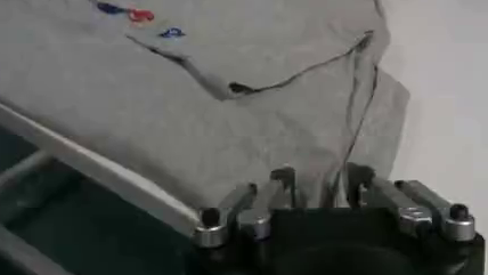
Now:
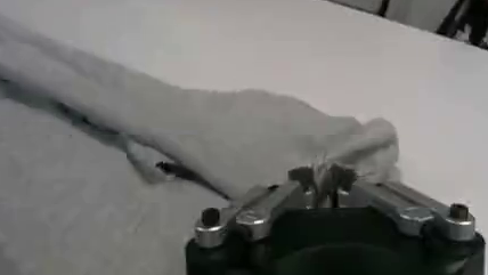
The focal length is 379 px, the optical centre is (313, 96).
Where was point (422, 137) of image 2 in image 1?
[430, 68]
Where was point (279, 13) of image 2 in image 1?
out of view
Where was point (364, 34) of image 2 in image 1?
out of view
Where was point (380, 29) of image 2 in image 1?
out of view
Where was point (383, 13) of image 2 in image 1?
out of view
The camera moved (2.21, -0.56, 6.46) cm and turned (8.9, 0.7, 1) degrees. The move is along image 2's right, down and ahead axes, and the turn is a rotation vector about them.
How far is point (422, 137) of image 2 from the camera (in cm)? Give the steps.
In image 1: (430, 68)
Lens distortion: small
With the camera's turn undone = (430, 68) rotated by (-8.9, -0.7, -1) degrees = (425, 125)
Parallax in y = 125 - 137 = -12 px
Pixels from centre = 125 - 96 = 29 px
Depth = (focal length * move down - pixels from centre * move ahead) / parallax = (379 * (-0.56) - 29 * 6.46) / (-12) = (-212.24 - 187.34) / (-12) = -399.58 / (-12) = 33.3 cm
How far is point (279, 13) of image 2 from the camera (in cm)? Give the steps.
In image 1: out of view, so can't triangulate
Depth by eye: about 56.8 cm
